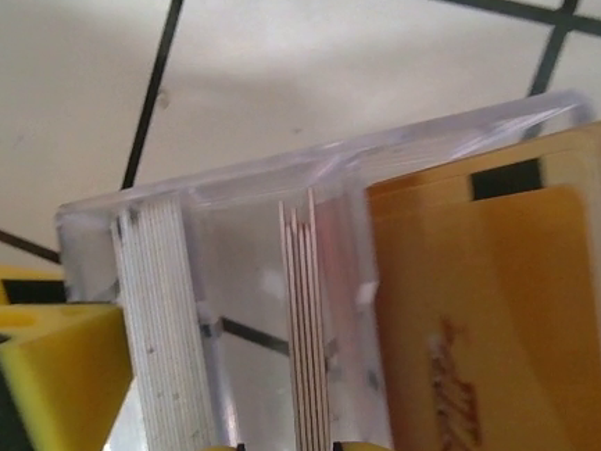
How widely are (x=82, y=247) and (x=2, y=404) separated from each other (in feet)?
0.131

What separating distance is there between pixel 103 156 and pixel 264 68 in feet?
0.180

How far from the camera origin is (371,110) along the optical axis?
0.482 ft

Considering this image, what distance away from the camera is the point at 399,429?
104mm

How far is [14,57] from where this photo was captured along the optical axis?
0.171 meters

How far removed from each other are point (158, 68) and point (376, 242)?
0.093 metres

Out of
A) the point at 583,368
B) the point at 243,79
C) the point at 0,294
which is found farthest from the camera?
the point at 243,79

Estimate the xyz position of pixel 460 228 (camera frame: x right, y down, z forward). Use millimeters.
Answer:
(25, 1, 86)

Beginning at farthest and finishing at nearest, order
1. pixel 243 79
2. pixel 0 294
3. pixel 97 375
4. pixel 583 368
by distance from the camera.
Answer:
pixel 243 79, pixel 0 294, pixel 97 375, pixel 583 368

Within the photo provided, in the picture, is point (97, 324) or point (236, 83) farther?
point (236, 83)

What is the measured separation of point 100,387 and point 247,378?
55 millimetres

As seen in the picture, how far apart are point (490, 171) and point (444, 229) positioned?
12 mm

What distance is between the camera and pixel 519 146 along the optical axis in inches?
3.04

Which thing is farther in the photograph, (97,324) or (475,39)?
(475,39)

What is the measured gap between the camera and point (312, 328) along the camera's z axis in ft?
0.312

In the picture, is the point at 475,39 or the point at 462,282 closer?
the point at 462,282

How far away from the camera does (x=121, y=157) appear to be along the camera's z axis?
163mm

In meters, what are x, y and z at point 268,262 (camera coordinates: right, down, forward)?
(-0.009, 0.011, 0.152)

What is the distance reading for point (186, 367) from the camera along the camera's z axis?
99 mm

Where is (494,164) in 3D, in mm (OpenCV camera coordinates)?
(28, -9, 81)

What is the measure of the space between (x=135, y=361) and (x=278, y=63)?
0.090 metres

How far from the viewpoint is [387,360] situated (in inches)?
4.10

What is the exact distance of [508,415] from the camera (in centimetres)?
8.1
